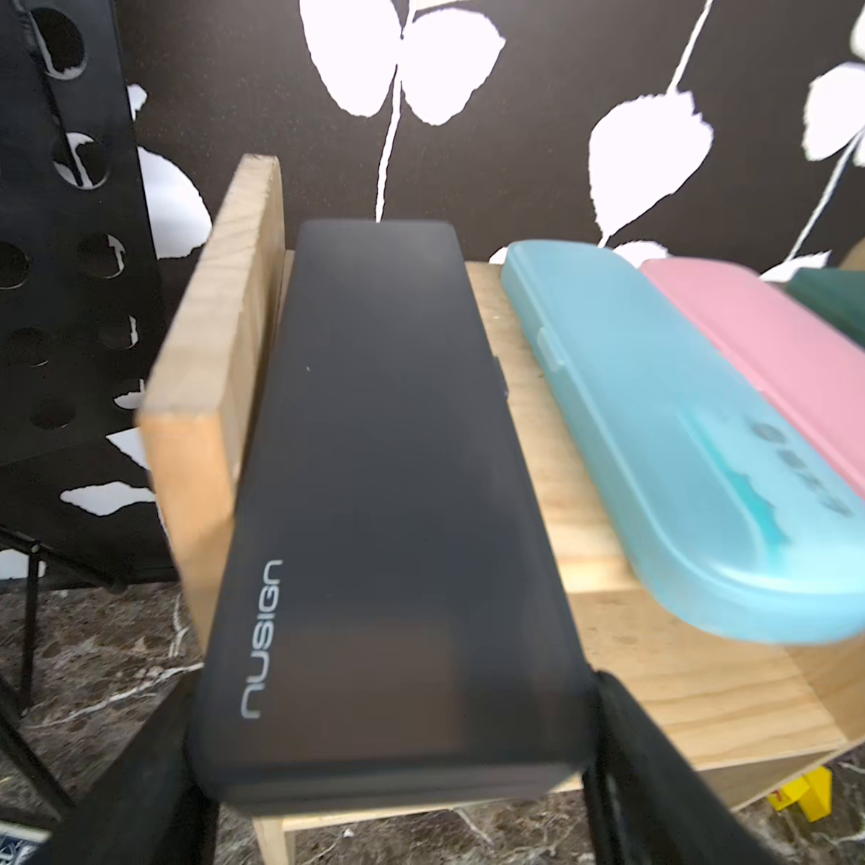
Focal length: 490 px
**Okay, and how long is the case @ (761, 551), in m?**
0.199 metres or so.

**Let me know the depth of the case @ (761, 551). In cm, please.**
Maybe 12.4 centimetres.

